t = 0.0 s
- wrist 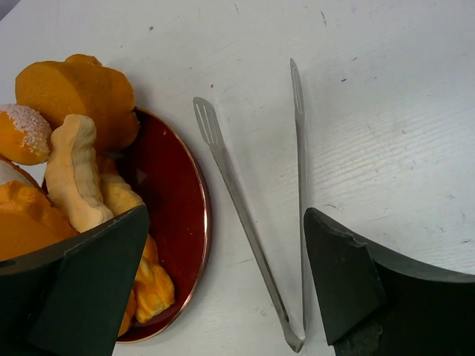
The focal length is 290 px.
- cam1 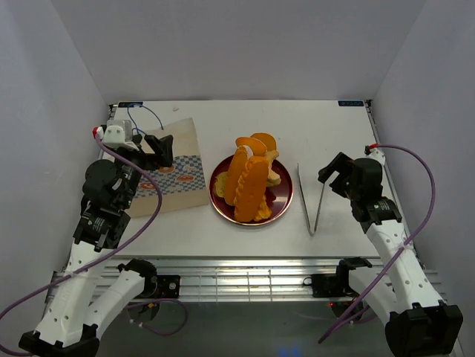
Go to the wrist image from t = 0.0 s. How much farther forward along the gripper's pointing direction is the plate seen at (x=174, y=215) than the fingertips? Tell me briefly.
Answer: 112 mm forward.
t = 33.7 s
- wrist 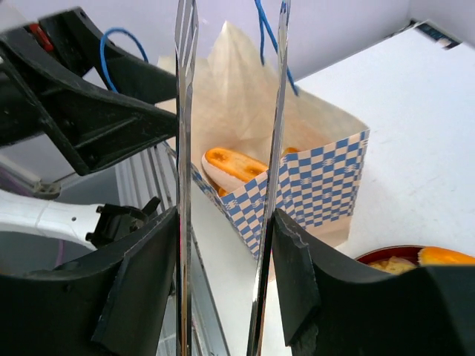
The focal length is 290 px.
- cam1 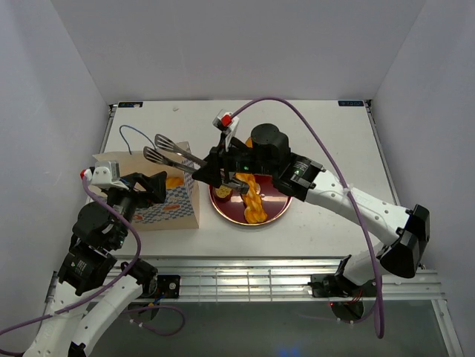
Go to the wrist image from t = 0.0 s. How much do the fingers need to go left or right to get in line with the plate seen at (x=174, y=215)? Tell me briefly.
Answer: Probably 72 mm to the left.
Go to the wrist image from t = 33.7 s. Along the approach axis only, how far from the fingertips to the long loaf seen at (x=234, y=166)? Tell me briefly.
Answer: Something like 241 mm.
